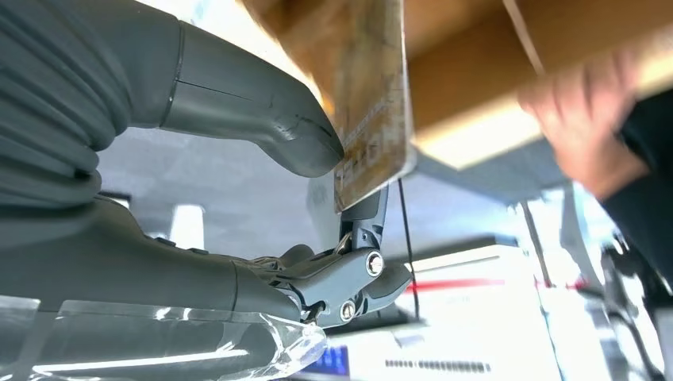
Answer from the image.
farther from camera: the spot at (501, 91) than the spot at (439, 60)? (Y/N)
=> N
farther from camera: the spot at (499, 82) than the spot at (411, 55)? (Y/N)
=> N
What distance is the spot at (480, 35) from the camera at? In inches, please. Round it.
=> 8 inches
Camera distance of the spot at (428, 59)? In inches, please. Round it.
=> 8 inches
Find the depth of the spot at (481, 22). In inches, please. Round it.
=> 8 inches
